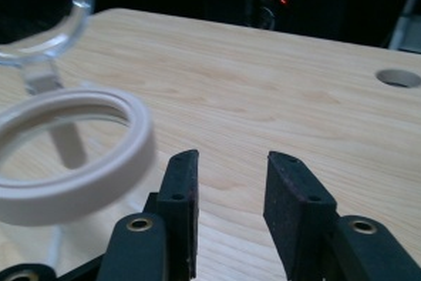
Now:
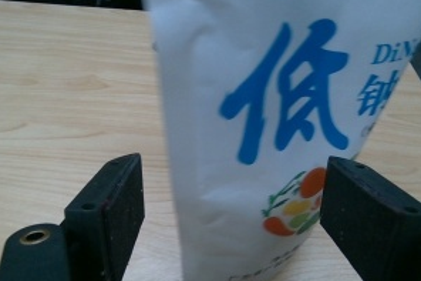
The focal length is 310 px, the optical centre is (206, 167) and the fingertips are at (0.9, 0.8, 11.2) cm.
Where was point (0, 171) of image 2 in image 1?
[261, 149]
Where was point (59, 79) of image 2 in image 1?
[294, 90]
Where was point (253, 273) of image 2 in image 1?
out of view
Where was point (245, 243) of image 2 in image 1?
out of view
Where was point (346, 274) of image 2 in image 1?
out of view
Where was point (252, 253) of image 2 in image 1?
out of view
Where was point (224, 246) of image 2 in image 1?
out of view
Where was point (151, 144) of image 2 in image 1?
[391, 157]
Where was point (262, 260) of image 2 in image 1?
out of view
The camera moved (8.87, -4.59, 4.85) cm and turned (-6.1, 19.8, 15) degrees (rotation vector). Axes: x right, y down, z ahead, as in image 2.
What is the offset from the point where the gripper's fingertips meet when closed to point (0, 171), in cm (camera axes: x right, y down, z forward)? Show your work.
In image 1: (261, 149)
Lens distortion: small
Without the rotation = (261, 149) rotated by (6.1, -19.8, -15) degrees = (143, 116)
Disparity in x = 143 − 0 = 143 px
Pixels from centre = 143 − 206 = -63 px
Depth = (focal length × move right − pixels from centre × move ahead) ÷ disparity = (310 × 8.87 − (-63) × 4.85) ÷ 143 = (2749.7 − (-305.55)) ÷ 143 = 3055.25 ÷ 143 = 21.4 cm
Right of the camera ≈ -14.4 cm
Down from the camera ≈ 0.3 cm
From the fingertips = (right, down, depth) − fingertips = (-14.4, 0.3, 21.4) − (0.9, 0.8, 11.2) = (-15.3, -0.5, 10.2) cm
Would the fingertips close on that exact spot? no
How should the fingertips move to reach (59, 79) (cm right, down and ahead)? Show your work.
In image 1: (294, 90)
Lens distortion: small
Without the rotation = (294, 90) rotated by (6.1, -19.8, -15) degrees = (159, 50)
Disparity in x = 159 − 59 = 100 px
Pixels from centre = 159 − 206 = -47 px
Depth = (focal length × move right − pixels from centre × move ahead) ÷ disparity = (310 × 8.87 − (-47) × 4.85) ÷ 100 = (2749.7 − (-227.95)) ÷ 100 = 2977.65 ÷ 100 = 29.8 cm
Right of the camera ≈ -14.3 cm
Down from the camera ≈ -8.6 cm
From the fingertips = (right, down, depth) − fingertips = (-14.3, -8.6, 29.8) − (0.9, 0.8, 11.2) = (-15.2, -9.4, 18.6) cm
Would the fingertips close on that exact spot? no
